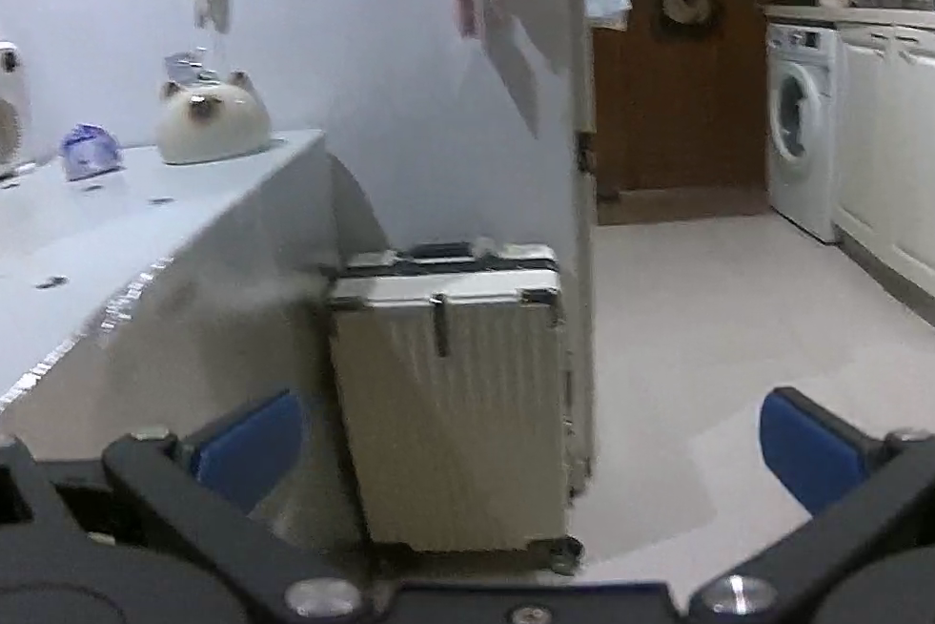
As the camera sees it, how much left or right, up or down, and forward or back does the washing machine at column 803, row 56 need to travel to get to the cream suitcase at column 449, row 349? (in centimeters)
left by 117.9; down by 82.5; back by 161.5
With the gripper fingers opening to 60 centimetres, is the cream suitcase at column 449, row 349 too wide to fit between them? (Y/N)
N
